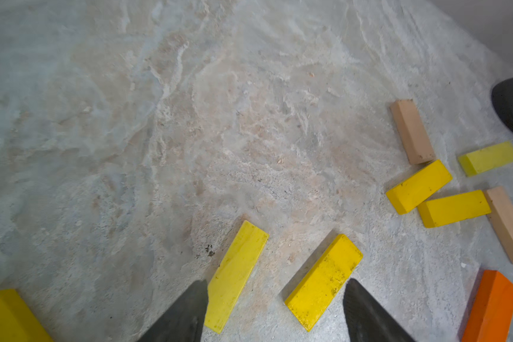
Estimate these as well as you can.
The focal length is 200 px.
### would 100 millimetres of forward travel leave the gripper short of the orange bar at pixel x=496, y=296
no

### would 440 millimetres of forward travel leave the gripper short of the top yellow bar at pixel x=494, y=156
no

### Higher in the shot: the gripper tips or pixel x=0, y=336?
the gripper tips

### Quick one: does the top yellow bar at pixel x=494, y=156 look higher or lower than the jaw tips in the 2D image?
higher

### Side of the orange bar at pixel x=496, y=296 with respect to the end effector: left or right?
right

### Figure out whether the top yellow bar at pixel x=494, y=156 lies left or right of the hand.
right

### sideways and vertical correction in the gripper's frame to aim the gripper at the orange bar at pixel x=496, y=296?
248 millimetres to the right and 128 millimetres down

